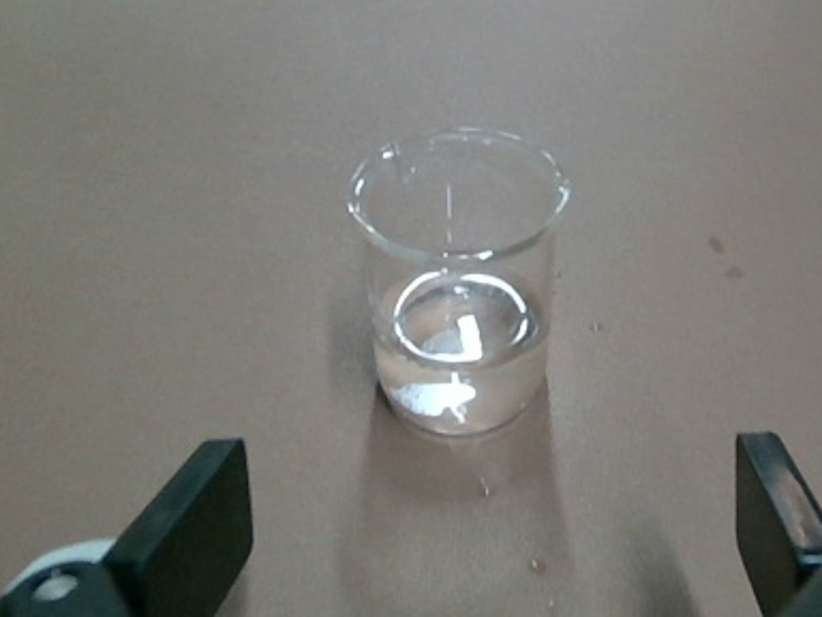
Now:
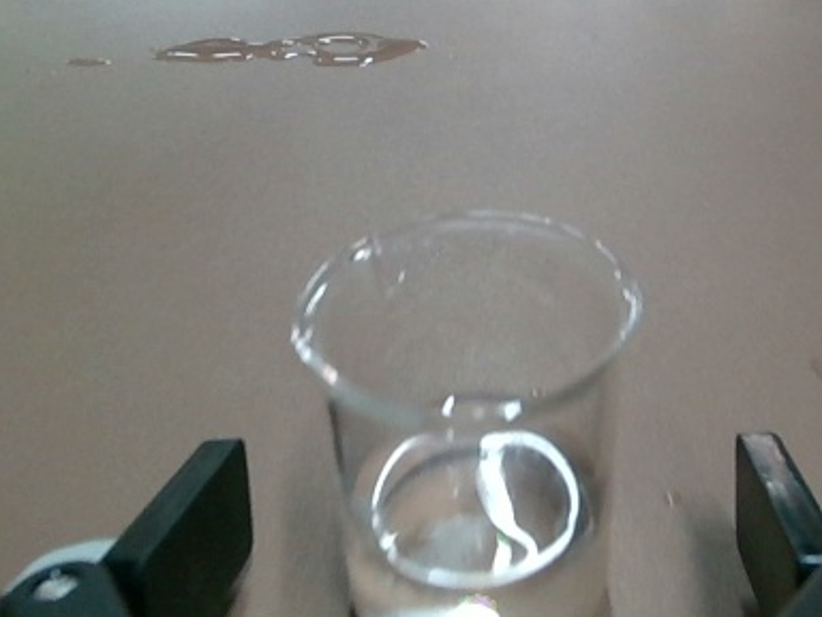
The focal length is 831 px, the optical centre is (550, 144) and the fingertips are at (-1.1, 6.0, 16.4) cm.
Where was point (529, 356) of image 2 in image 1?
[498, 228]
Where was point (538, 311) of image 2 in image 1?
[506, 195]
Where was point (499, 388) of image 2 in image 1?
[478, 247]
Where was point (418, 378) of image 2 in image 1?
[420, 239]
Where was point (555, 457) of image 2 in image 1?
[513, 293]
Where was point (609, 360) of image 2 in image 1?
[553, 230]
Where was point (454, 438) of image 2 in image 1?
[447, 274]
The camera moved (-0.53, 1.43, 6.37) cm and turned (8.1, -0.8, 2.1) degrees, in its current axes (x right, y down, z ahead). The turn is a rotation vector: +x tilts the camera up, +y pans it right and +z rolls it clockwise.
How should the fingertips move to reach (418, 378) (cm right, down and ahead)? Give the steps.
In image 1: (420, 239)
Lens distortion: small
Corrected for the turn = (420, 239) rotated by (-8.1, 0.8, -2.1) degrees = (434, 365)
Disparity in x = 434 - 418 = 16 px
Pixels from centre = 434 - 550 = -116 px
Depth = (focal length * move right - pixels from centre * move ahead) / disparity = (831 * (-0.53) - (-116) * 6.37) / 16 = (-440.43 - (-738.92)) / 16 = 298.49 / 16 = 18.7 cm
Right of the camera = (x - centre x) * depth / focal length = (418 - 550) * 18.7 / 831 = -3.0 cm
Down from the camera = (y - centre y) * depth / focal length = (378 - 144) * 18.7 / 831 = 5.3 cm
From the fingertips = (right, down, depth) - fingertips = (-3.0, 5.3, 18.7) - (-1.1, 6.0, 16.4) = (-1.9, -0.7, 2.3) cm
Is that point where the fingertips would close? no
